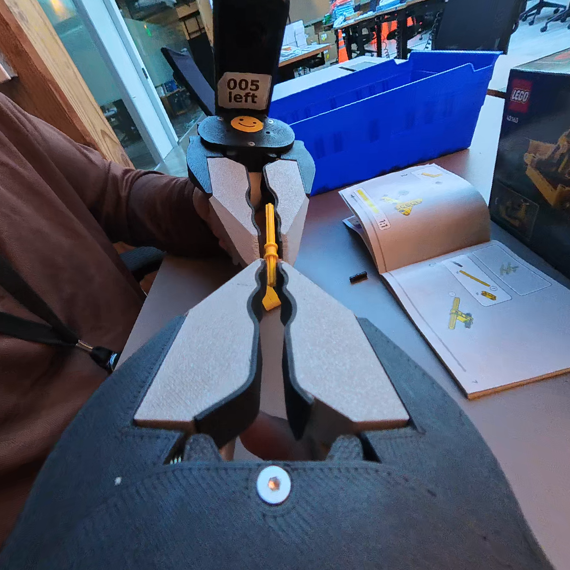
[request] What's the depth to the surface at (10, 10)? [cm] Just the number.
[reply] 66.5
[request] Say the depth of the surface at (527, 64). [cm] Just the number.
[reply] 20.9
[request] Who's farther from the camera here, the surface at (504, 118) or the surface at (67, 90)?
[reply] surface at (67, 90)
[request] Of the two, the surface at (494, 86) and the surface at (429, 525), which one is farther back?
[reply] surface at (494, 86)
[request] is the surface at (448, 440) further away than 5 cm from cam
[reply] yes
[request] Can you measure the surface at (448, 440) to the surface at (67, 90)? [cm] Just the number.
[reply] 114.3
